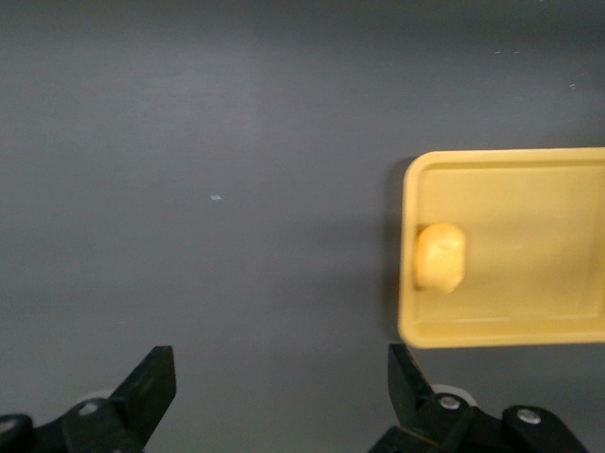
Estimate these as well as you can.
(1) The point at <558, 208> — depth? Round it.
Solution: approx. 48 centimetres
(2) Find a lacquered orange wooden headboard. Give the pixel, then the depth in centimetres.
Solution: not in the image
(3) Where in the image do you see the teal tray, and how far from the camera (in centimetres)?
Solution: not in this picture
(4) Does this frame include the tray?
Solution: yes
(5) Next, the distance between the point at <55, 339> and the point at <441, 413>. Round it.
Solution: approx. 58 centimetres
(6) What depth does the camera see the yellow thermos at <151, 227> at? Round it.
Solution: not found
